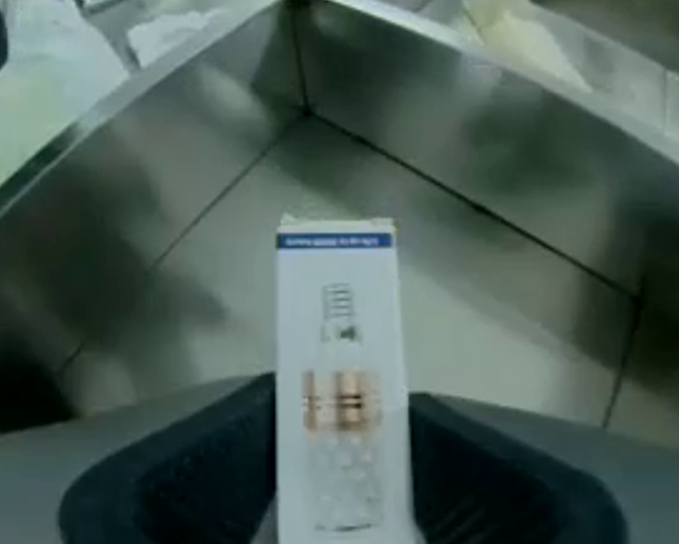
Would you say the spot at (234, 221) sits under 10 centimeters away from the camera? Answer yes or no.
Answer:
No
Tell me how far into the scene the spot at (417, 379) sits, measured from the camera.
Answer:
14.8 centimeters
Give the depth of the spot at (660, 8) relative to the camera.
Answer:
18.2 centimeters
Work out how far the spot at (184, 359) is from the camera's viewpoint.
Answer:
15.0 centimeters
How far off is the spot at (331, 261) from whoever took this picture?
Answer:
10.3 centimeters
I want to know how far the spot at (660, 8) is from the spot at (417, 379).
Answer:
31.1 centimeters
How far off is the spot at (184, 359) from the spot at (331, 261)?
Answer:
8.6 centimeters
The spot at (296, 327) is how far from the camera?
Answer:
10.3 centimeters
